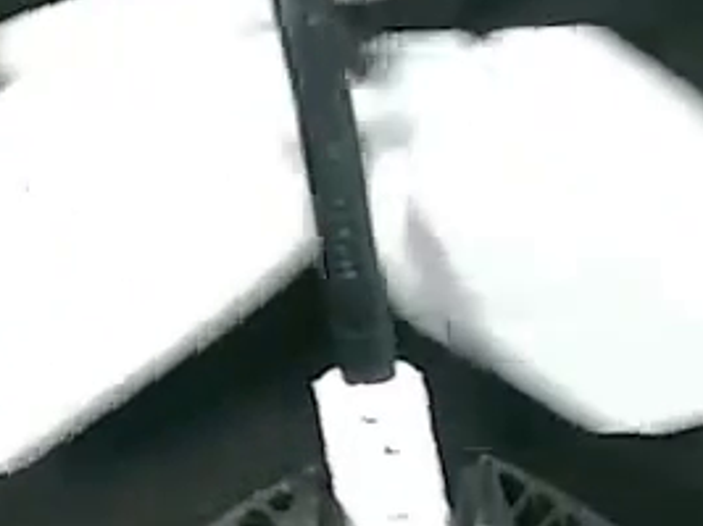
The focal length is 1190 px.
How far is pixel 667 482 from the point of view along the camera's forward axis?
0.156 m

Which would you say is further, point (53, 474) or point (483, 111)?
point (53, 474)

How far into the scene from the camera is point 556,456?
6.09 inches

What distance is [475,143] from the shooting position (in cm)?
12.1

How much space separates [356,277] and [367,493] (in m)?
0.023

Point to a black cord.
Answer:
[312, 77]

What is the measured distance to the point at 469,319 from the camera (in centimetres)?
12.7

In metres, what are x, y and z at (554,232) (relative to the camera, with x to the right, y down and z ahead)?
(0.021, -0.003, 0.121)

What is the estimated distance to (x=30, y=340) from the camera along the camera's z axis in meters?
0.128

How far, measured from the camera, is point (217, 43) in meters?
0.131

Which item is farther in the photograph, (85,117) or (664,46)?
(664,46)

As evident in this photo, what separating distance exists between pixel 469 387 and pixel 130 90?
0.185 ft

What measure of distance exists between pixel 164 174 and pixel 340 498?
38 millimetres

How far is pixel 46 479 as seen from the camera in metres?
0.151

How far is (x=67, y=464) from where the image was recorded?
151 millimetres

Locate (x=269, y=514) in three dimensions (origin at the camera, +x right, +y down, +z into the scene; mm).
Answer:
(-8, 25, 120)
